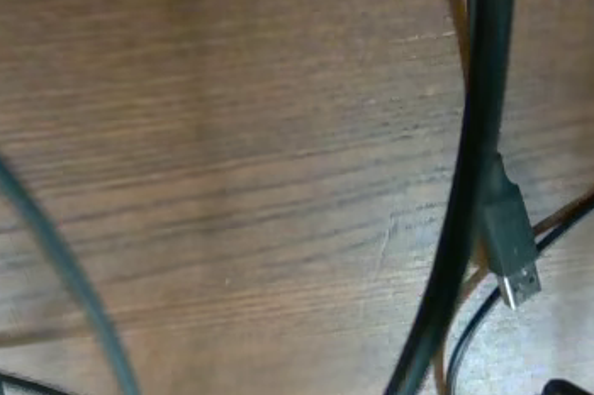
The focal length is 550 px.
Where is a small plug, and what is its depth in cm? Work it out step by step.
Location: (504, 216)
Edges: (483, 237), (529, 225)
Size in pixels = √((529 - 483)² + (237 - 225)²) = 48 px
Real size ≈ 1.5 cm
Distance from the camera = focal length · real size / size in pixels = 550 · 1.5 / 48 = 17.2 cm
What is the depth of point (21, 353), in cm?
16.1
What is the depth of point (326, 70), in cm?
14.0
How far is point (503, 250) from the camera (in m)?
0.17
